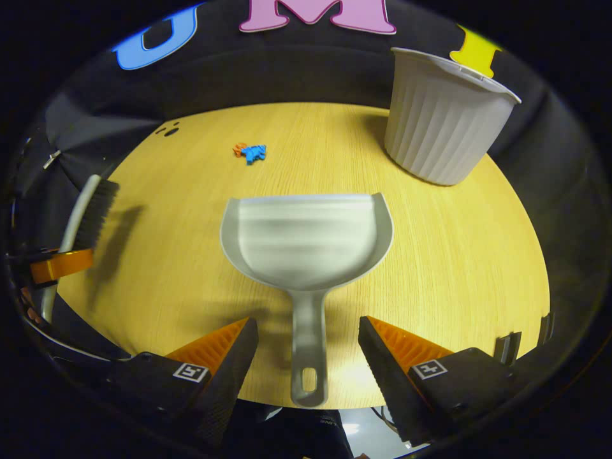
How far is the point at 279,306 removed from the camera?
0.206m

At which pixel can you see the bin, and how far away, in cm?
[445,117], 18.7 cm

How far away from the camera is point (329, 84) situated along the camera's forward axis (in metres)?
0.439

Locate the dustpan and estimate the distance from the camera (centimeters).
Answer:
(307, 240), 24.6 centimeters

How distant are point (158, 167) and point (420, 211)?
1.761ft

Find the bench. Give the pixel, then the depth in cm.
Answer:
(470, 255), 23.1 cm

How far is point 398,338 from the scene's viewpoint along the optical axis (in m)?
0.101

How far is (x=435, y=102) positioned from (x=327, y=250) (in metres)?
0.270

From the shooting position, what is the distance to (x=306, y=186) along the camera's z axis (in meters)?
0.303

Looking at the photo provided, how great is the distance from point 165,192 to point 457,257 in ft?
1.639

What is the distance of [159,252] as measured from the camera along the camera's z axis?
0.241 metres

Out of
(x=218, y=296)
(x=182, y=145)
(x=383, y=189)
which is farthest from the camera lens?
(x=182, y=145)

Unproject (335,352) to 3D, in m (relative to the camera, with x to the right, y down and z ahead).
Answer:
(0.030, 0.145, 0.176)

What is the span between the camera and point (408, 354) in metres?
0.081

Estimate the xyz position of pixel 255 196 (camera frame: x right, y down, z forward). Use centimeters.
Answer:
(-7.5, -5.7, 29.4)

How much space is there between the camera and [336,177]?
1.034ft

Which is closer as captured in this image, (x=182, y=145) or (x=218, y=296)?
(x=218, y=296)

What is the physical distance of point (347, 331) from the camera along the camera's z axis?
188mm

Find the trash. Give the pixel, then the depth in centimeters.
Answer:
[250,151], 32.2 centimeters

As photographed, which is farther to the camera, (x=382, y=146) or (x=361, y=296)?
(x=382, y=146)

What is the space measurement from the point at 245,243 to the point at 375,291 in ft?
0.549
